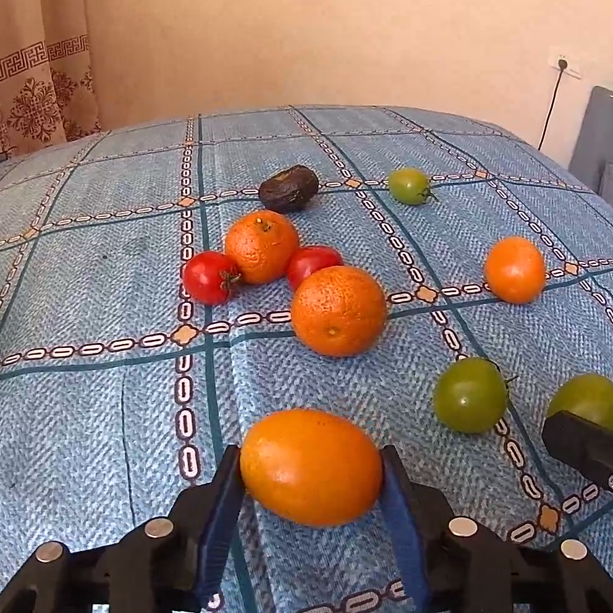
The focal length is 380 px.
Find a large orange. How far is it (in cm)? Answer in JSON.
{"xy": [310, 465], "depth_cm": 9.9}
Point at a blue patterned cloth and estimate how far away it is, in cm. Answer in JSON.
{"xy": [83, 392], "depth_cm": 14.6}
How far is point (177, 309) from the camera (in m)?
0.180
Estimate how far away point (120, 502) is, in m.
0.120
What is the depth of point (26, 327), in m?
0.164
